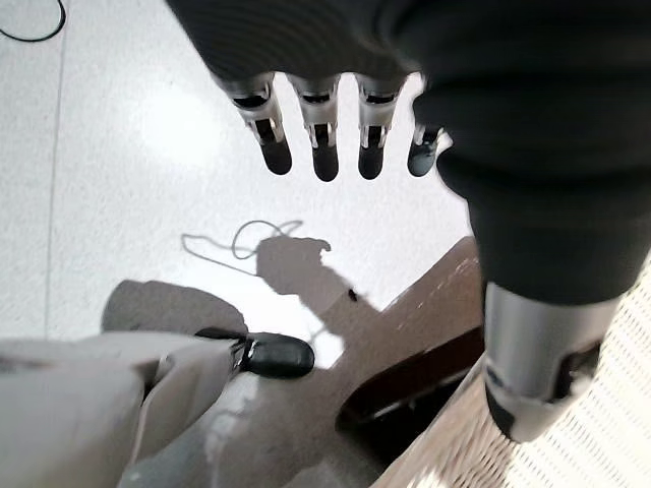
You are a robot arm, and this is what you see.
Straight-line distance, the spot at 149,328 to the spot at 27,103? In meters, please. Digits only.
0.418

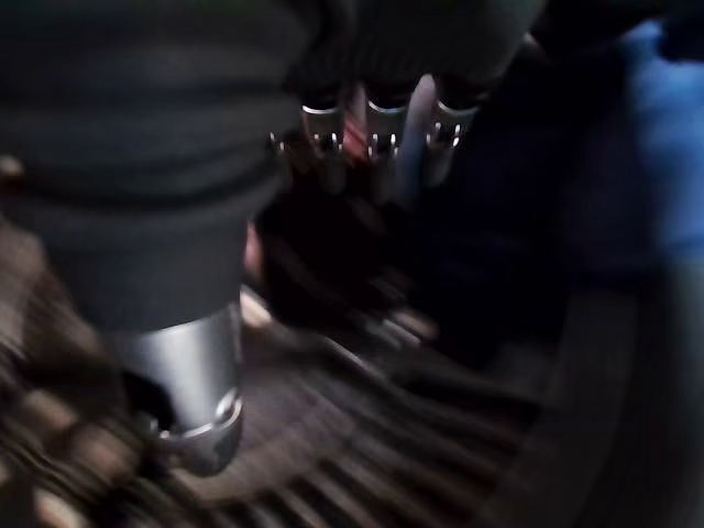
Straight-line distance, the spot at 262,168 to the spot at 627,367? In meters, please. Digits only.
0.146

